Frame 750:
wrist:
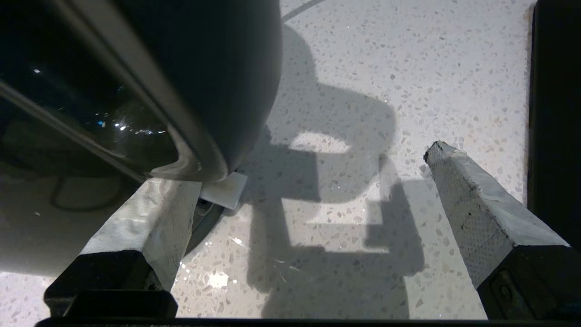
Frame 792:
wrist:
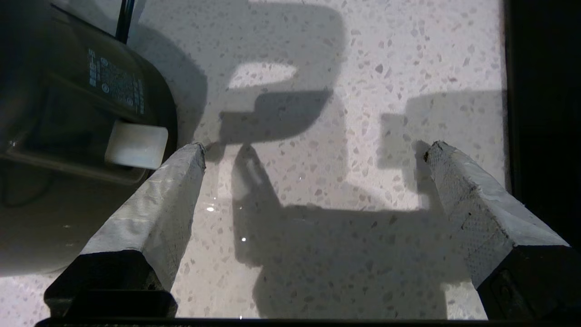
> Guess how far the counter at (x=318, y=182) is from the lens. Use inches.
about 5.7 in
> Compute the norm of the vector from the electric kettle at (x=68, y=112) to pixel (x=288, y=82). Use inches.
about 3.9 in
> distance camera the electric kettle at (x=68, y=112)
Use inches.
about 4.1 in
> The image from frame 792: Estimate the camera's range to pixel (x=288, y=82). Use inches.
about 6.3 in
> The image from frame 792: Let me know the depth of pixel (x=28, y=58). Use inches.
about 3.7 in
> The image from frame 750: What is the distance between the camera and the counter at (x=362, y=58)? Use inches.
about 8.5 in
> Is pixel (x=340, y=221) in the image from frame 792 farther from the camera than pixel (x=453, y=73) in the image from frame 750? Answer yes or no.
no
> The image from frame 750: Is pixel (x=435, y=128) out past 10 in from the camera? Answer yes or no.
no
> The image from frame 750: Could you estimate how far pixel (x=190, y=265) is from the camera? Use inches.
about 6.8 in
